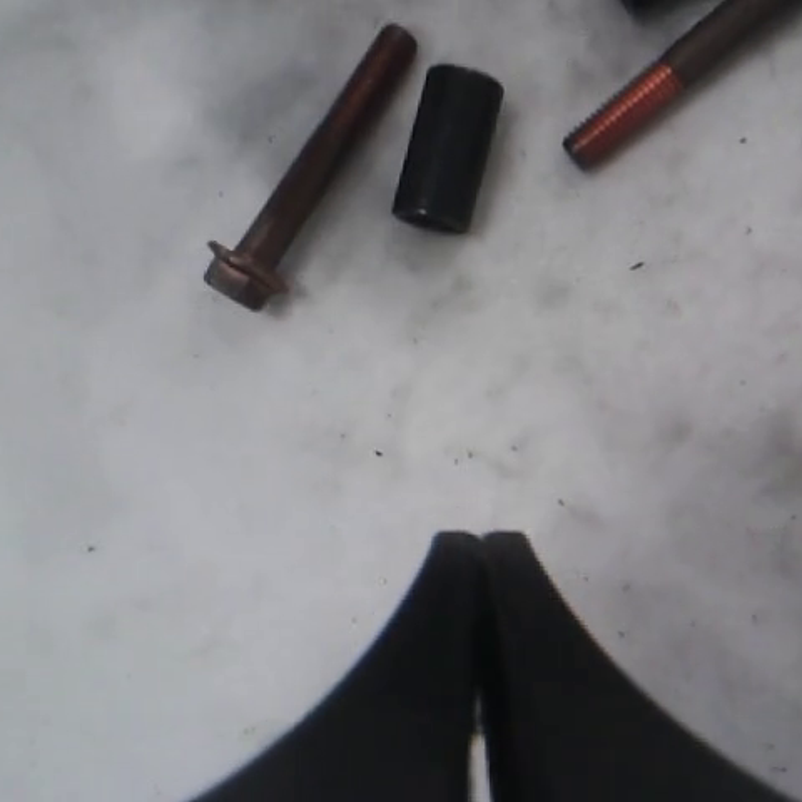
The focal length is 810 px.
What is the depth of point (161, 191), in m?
0.20
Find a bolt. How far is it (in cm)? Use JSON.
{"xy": [314, 164], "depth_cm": 18.8}
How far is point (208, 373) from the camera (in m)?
0.20
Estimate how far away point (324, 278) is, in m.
0.19
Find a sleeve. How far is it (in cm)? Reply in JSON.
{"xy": [448, 147], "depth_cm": 17.5}
